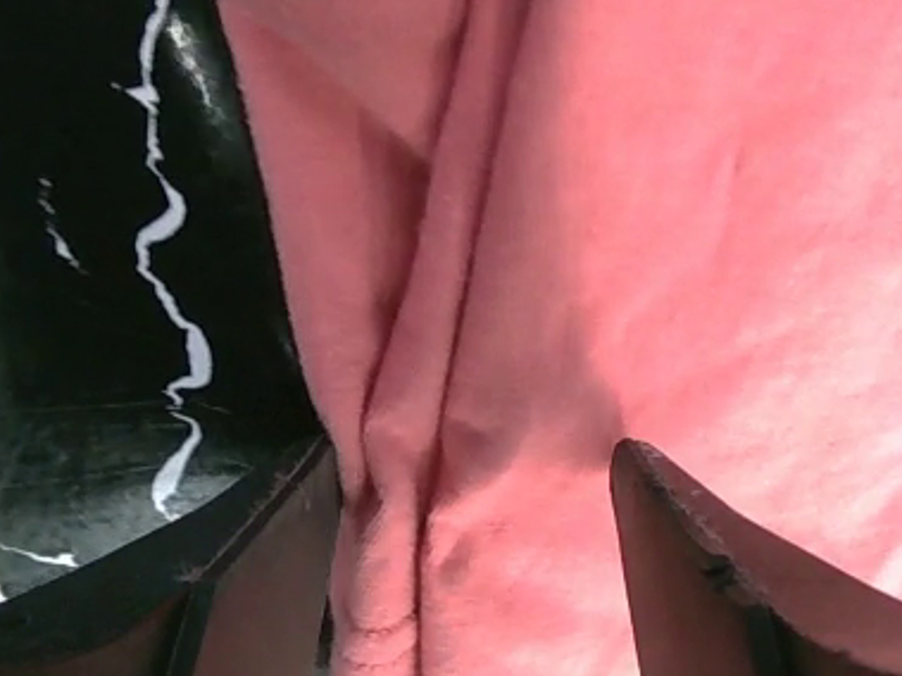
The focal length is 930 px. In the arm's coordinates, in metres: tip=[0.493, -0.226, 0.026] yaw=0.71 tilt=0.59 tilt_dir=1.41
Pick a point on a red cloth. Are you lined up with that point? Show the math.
Red cloth: pixel (760, 115)
Where the gripper would land: (470, 457)
Gap right in the picture ≈ 0.037 m
Gap up in the picture ≈ 0.055 m
Picture right, in the arm's axes = (cos(yaw), sin(yaw)) = (cos(0.71), sin(0.71)) = (0.758, 0.652)
Picture up, in the arm's axes = (-sin(yaw), cos(yaw)) = (-0.652, 0.758)
Move = gap right × picture right + gap up × picture up = 0.037 × (0.758, 0.652) + 0.055 × (-0.652, 0.758) = (-0.008, 0.066) m
Goal = tip + move = (0.493, -0.226) + (-0.008, 0.066) = (0.485, -0.160) m
Length of the move = √((-0.008)² + 0.066²) = 0.066 m
Lined up (within 0.02 m)? 0.066 ≥ 0.02, so no
